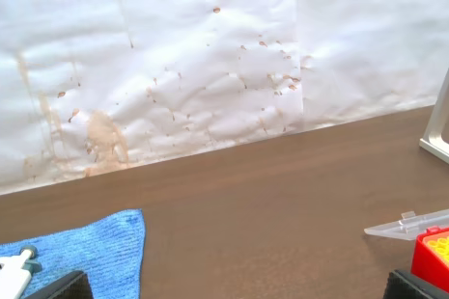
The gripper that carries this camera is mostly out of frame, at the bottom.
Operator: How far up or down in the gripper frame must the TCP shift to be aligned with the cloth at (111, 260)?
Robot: 18.4 cm down.
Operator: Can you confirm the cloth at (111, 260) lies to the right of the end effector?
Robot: No.
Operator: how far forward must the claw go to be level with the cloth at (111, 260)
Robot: ~20.7 cm.
